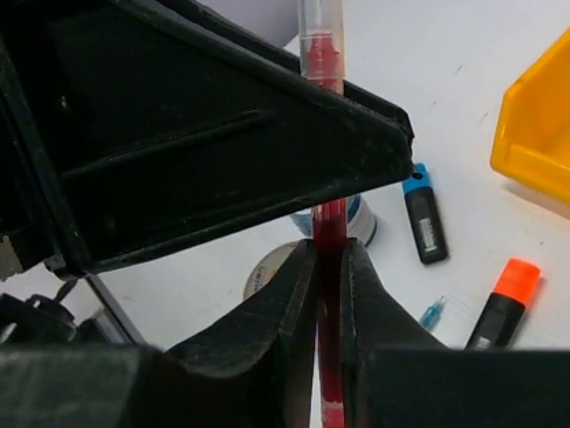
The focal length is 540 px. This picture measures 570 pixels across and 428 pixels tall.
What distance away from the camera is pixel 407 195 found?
18.95 inches

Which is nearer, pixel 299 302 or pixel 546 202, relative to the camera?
pixel 299 302

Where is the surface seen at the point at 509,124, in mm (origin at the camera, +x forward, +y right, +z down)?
(414, 181, -72)

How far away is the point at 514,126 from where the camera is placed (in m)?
0.418

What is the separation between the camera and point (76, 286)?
665 mm

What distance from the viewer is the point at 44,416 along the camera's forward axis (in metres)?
0.034

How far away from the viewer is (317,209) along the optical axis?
5.44 inches

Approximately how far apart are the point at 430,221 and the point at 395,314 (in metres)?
0.376

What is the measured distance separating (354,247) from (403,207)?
0.372m

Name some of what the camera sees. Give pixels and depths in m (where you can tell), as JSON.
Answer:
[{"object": "blue-capped highlighter", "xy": [424, 224], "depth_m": 0.454}, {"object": "orange-capped highlighter", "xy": [504, 302], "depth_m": 0.375}, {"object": "grey tape ring", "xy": [269, 269]}, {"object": "dark red pen", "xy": [322, 39], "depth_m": 0.130}]

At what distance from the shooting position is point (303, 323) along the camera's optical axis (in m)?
0.090

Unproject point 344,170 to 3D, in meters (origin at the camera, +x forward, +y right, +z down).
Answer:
(0.131, 0.015, -0.011)

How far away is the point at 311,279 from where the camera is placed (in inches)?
4.54

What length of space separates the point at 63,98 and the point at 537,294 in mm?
356

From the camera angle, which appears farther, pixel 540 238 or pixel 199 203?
pixel 540 238

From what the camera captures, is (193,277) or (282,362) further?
(193,277)

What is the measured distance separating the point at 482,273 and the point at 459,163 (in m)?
0.123

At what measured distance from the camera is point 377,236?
1.608 ft
